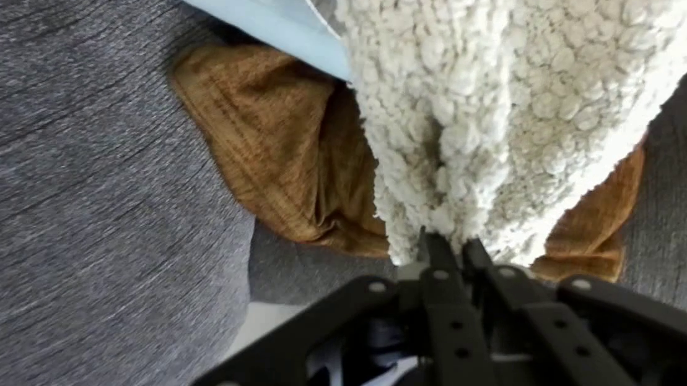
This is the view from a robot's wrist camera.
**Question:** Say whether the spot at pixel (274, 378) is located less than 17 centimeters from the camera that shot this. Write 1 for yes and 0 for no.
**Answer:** 1

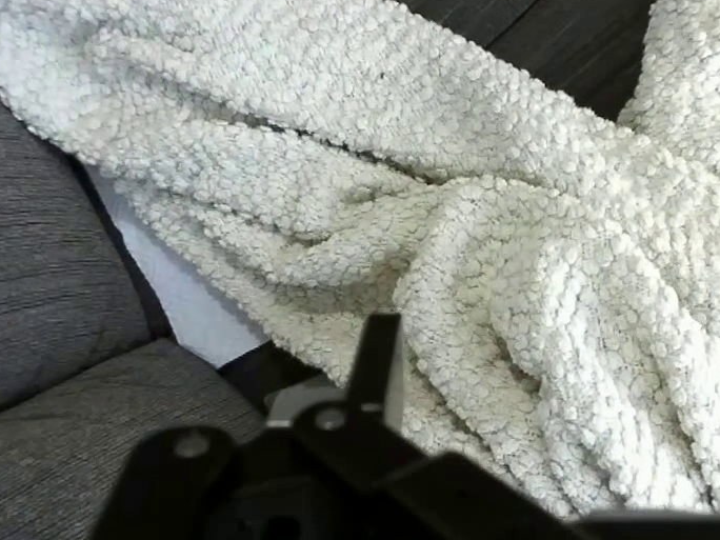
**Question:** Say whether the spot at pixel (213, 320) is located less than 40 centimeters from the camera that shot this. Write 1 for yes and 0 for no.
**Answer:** 0

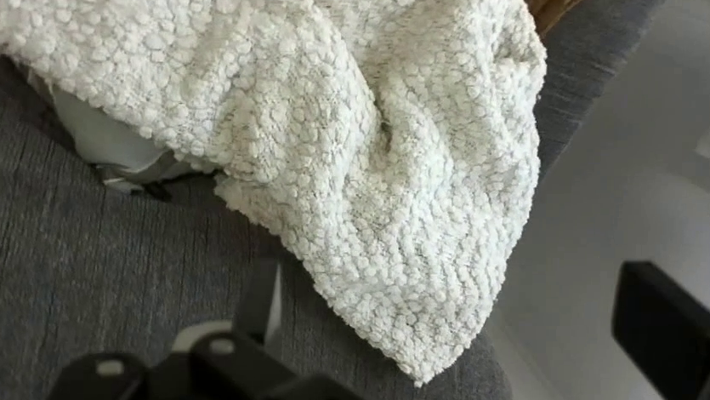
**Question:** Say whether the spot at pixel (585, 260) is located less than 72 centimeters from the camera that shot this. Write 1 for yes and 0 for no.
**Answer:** 0

